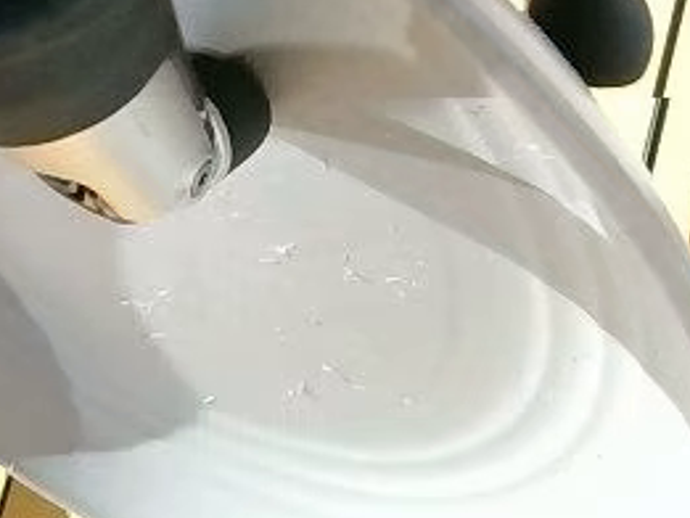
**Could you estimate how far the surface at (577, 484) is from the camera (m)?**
About 0.166 m.

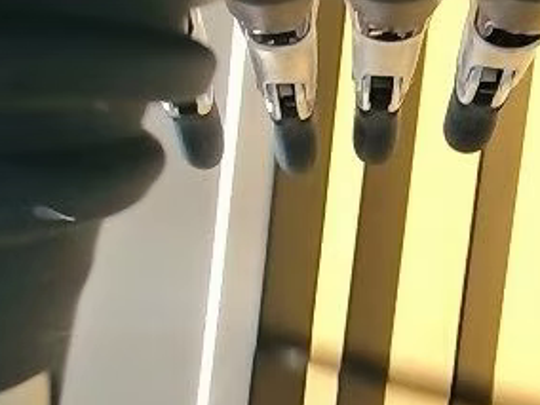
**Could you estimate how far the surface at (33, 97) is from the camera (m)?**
About 0.059 m.

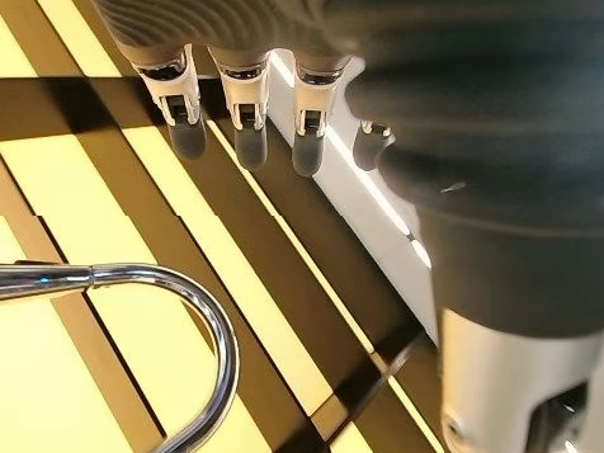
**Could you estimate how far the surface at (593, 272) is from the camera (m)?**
About 0.064 m.

